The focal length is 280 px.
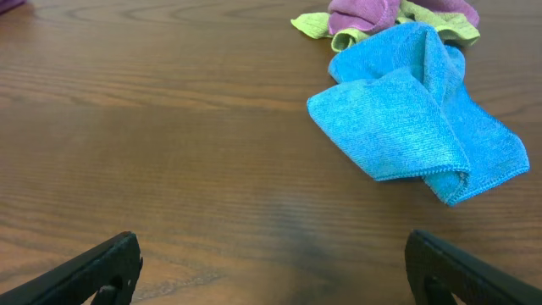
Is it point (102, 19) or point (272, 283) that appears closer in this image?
point (272, 283)

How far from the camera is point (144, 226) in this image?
23.3cm

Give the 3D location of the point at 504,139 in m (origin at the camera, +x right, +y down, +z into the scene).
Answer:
(0.228, -0.011, 0.262)

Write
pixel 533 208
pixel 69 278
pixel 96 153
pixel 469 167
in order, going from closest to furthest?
pixel 69 278
pixel 469 167
pixel 533 208
pixel 96 153

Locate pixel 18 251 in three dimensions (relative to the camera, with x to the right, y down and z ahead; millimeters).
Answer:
(-207, 83, 225)

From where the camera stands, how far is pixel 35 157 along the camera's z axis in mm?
288

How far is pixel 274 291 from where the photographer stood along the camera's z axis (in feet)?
0.647

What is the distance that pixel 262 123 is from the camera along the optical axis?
1.000 feet

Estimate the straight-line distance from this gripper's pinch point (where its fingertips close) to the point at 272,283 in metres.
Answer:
0.122

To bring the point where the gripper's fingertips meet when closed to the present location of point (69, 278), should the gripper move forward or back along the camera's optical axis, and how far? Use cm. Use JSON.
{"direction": "back", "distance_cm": 3.1}

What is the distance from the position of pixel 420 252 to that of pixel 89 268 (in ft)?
0.315

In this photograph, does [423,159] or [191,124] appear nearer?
[423,159]

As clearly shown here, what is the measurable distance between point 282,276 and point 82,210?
188mm

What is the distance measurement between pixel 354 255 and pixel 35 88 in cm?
44.3

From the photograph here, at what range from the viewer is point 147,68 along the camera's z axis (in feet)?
1.260

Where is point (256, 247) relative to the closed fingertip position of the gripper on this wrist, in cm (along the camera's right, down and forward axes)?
(-1.0, 4.2, 12.3)

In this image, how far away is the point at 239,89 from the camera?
0.344 m

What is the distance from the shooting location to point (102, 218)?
0.788 feet

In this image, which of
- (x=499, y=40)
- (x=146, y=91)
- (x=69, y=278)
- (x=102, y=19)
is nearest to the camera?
(x=69, y=278)

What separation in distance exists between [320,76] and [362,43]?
0.066 meters

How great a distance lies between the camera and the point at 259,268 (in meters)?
0.207

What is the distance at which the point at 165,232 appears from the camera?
22.9 cm

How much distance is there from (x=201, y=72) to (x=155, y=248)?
239 millimetres

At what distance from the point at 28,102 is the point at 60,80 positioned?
0.050 m

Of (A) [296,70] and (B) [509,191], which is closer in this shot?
(B) [509,191]

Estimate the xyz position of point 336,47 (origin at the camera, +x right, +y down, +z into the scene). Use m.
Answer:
(0.086, -0.132, 0.346)

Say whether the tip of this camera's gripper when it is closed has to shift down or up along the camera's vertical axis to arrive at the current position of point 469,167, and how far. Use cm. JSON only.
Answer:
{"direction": "up", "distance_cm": 2.3}
